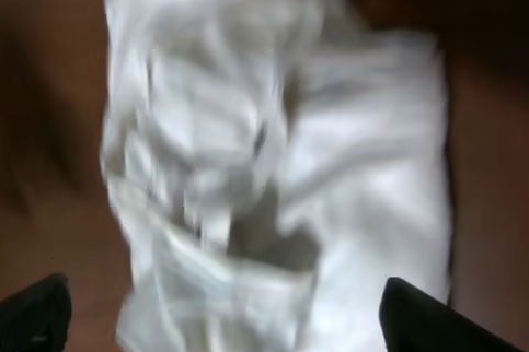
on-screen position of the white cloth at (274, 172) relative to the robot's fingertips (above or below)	above
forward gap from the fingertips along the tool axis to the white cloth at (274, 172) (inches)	4.4
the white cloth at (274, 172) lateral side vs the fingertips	right
